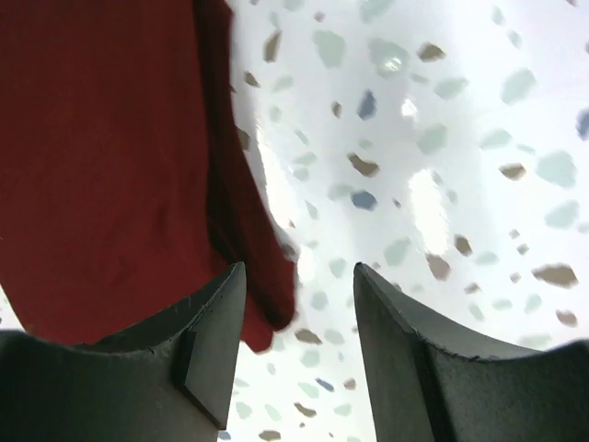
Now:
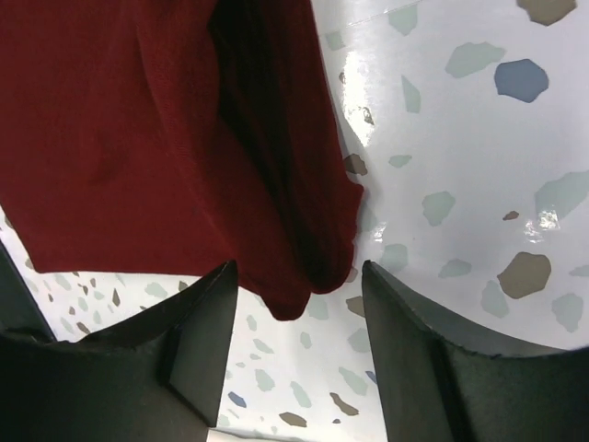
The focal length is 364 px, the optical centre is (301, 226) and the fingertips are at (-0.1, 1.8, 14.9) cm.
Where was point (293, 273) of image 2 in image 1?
[260, 321]
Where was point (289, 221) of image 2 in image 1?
[251, 290]
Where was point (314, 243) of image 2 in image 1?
[269, 301]
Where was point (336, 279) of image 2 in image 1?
[286, 320]
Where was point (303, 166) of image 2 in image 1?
[256, 255]
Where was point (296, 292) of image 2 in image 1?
[264, 331]
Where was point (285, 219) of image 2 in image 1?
[249, 289]
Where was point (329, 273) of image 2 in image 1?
[282, 317]
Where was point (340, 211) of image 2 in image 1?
[283, 278]
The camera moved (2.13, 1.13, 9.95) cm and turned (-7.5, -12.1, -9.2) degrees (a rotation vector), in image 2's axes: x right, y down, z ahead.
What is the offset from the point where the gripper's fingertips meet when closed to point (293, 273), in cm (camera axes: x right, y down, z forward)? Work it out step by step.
Match in image 1: (260, 321)
Lens distortion: small
Corrected for the turn = (260, 321) rotated by (7.5, 12.1, 9.2) degrees = (326, 270)
Parallax in x = 326 - 293 = 33 px
Pixels from centre = 326 - 301 = 25 px
Depth = (focal length · move right - pixels from centre · move ahead) / parallax = (364 · 2.13 - 25 · 9.95) / 33 = (775.32 - 248.75) / 33 = 526.57 / 33 = 16.0 cm
Right of the camera = (x - centre x) · depth / focal length = (293 - 301) · 16.0 / 364 = -0.4 cm
Down from the camera = (y - centre y) · depth / focal length = (273 - 226) · 16.0 / 364 = 2.1 cm
Offset = (right, down, depth) - fingertips = (-0.4, 2.1, 16.0) - (-0.1, 1.8, 14.9) = (-0.3, 0.3, 1.1) cm
Between the fingers? yes
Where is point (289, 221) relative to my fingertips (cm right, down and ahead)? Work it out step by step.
Match in image 1: (251, 290)
Lens distortion: small
Corrected for the turn = (251, 290) rotated by (7.5, 12.1, 9.2) degrees = (323, 239)
Parallax in x = 323 - 289 = 34 px
Pixels from centre = 323 - 301 = 22 px
Depth = (focal length · move right - pixels from centre · move ahead) / parallax = (364 · 2.13 - 22 · 9.95) / 34 = (775.32 - 218.9) / 34 = 556.42 / 34 = 16.4 cm
Right of the camera = (x - centre x) · depth / focal length = (289 - 301) · 16.4 / 364 = -0.5 cm
Down from the camera = (y - centre y) · depth / focal length = (221 - 226) · 16.4 / 364 = -0.2 cm
Offset = (right, down, depth) - fingertips = (-0.5, -0.2, 16.4) - (-0.1, 1.8, 14.9) = (-0.4, -2.0, 1.5) cm
Between the fingers? no
